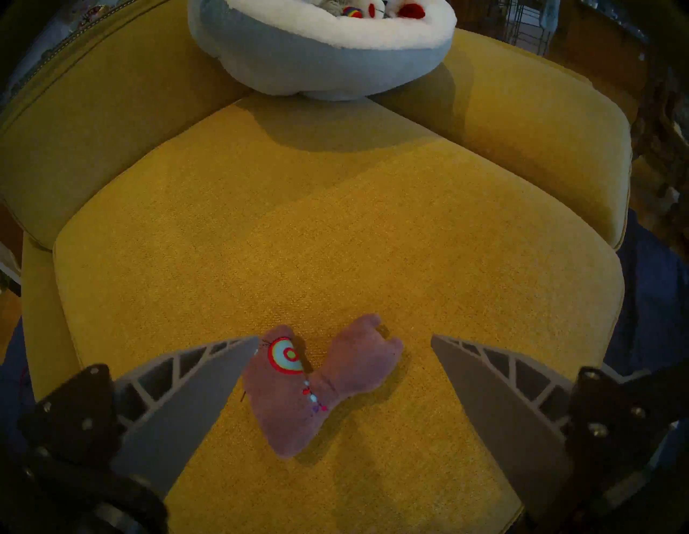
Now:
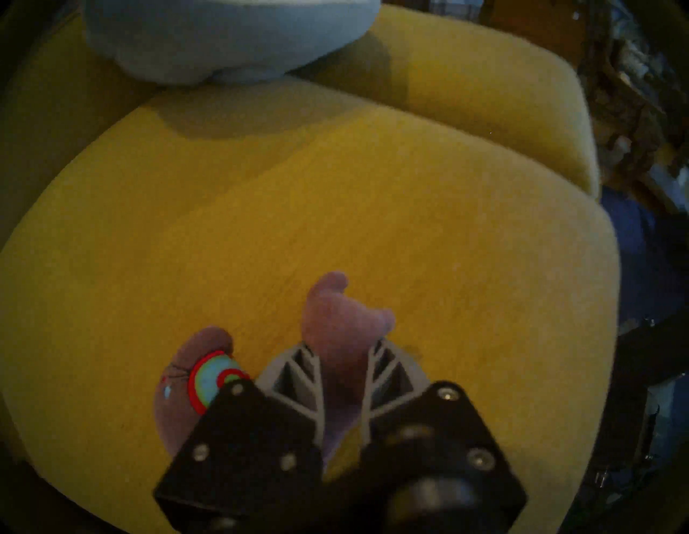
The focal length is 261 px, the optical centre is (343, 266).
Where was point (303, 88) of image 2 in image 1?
[375, 112]
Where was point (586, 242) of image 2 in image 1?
[586, 281]
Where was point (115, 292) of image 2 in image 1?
[219, 257]
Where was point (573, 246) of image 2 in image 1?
[572, 283]
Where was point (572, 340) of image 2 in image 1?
[550, 354]
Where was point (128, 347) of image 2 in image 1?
[227, 297]
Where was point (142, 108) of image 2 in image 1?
[237, 107]
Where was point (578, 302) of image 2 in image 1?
[563, 327]
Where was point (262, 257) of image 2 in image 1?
[330, 250]
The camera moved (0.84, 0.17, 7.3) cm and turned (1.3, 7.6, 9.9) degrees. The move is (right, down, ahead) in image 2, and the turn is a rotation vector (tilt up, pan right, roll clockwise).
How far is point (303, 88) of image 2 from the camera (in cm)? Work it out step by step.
In image 1: (375, 112)
Lens distortion: too large to triangulate
Depth ≈ 32.3 cm
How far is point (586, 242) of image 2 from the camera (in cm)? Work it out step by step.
In image 1: (586, 281)
Lens distortion: too large to triangulate
Depth ≈ 20.0 cm
